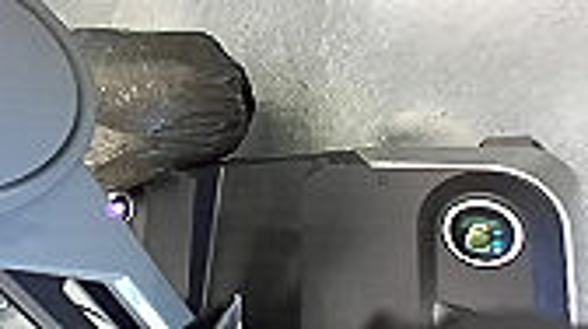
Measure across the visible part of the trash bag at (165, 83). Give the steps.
Real size ≈ 19.3 cm
Edge pixels: (161, 33), (172, 169)
Size in the image = √((172 − 161)² + (169 − 33)²) = 136 px
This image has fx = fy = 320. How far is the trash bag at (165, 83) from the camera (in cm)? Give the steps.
Distance = focal length × real size / size in the image = 320 × 19.3 / 136 = 45.4 cm
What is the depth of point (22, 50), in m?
0.173
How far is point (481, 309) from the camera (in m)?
0.246
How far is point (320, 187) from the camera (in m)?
0.340
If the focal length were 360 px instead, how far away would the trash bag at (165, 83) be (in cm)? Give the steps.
Distance = focal length × real size / size in the image = 360 × 19.3 / 136 = 51.1 cm
